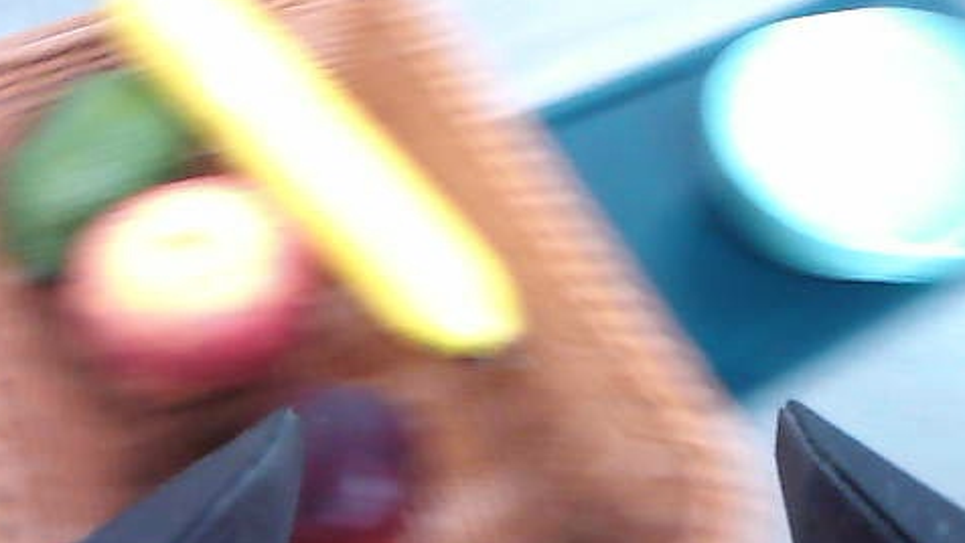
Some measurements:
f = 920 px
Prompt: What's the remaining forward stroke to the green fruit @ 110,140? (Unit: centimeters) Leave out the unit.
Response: 20.3

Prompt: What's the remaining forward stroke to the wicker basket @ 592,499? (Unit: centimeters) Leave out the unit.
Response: 15.3

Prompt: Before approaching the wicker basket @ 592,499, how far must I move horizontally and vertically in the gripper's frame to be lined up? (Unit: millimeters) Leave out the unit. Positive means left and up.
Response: -16, -130

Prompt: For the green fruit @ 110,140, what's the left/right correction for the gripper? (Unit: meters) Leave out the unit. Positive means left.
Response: +0.150

